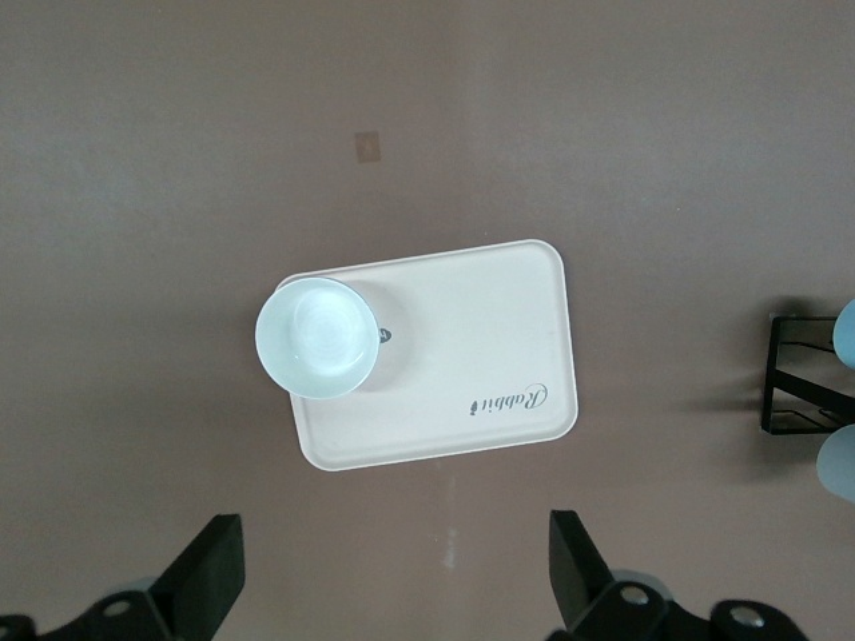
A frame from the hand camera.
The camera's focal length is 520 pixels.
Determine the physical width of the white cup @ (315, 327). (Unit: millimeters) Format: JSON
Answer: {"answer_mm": 119}
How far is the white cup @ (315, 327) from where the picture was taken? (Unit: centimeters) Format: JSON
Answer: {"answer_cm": 53.8}
